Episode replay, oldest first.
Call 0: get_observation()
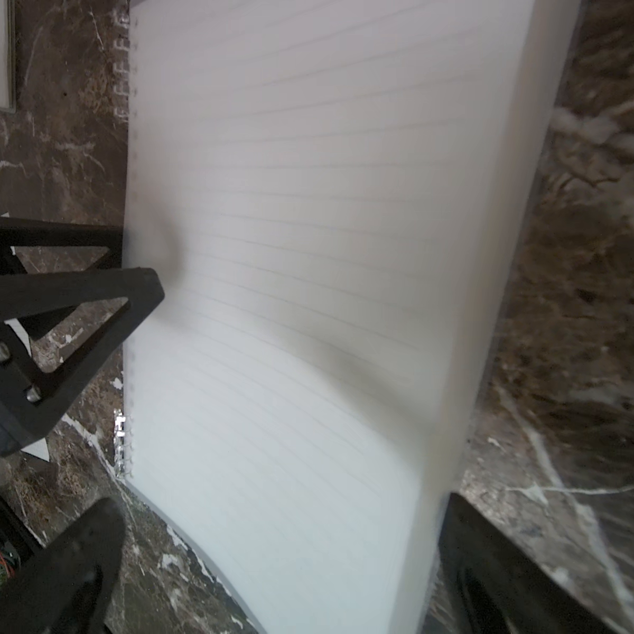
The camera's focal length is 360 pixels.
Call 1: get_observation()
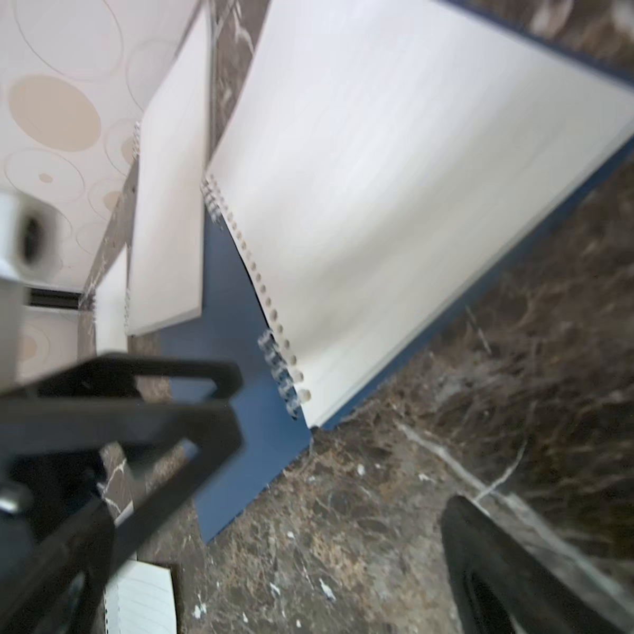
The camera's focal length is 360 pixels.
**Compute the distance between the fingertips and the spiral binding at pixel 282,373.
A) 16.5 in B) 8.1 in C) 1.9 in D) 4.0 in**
D

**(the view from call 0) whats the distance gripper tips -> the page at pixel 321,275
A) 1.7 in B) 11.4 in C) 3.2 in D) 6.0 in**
C

